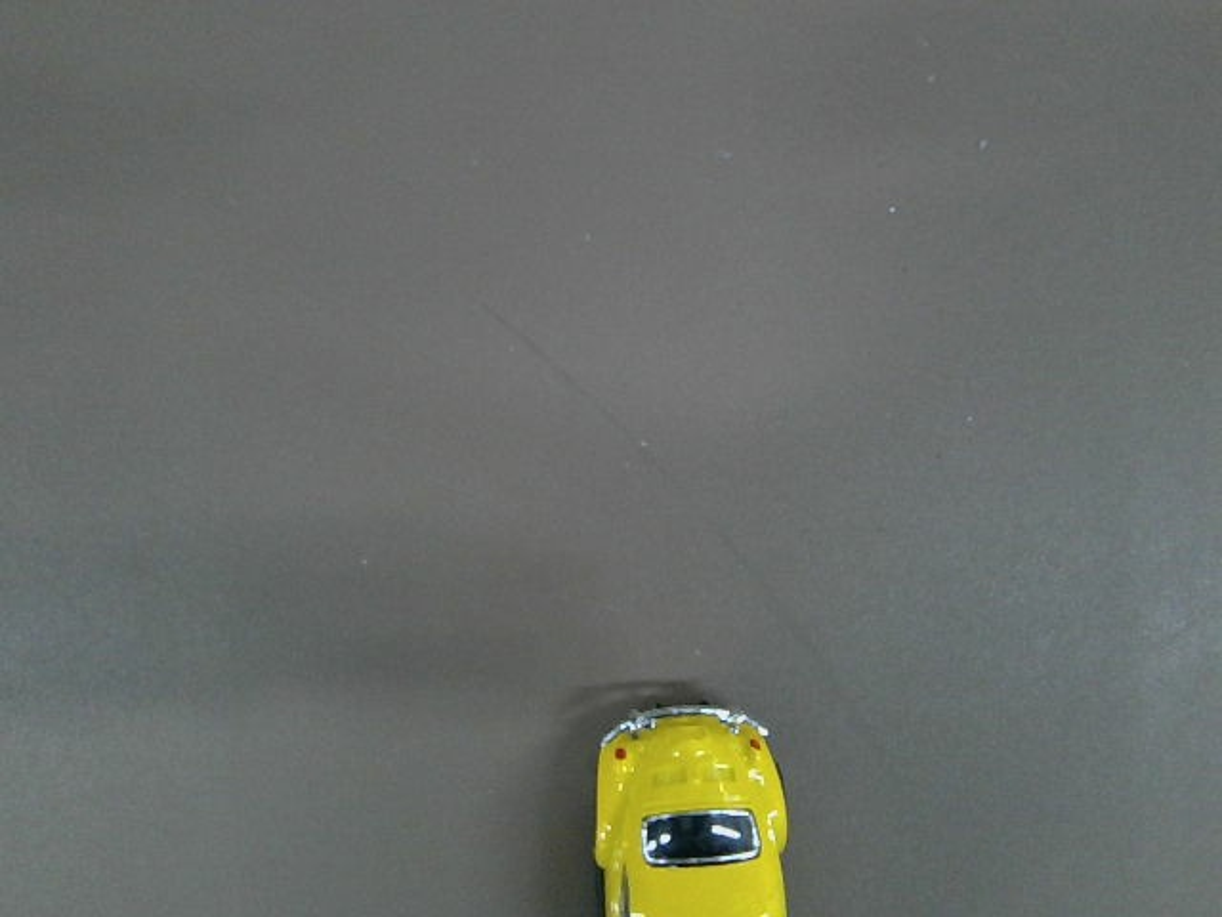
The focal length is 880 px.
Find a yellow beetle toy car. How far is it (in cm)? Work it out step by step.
Position in the image: (694, 826)
Edge pixels: (596, 810), (785, 810)
Span in the image = 785 − 596 = 189 px
True span ≈ 4.6 cm
Distance from the camera = focal length × true span ÷ span in the image = 880 × 4.6 ÷ 189 = 21.4 cm
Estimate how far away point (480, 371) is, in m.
0.229
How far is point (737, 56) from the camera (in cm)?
22.9
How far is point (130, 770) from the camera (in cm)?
22.9
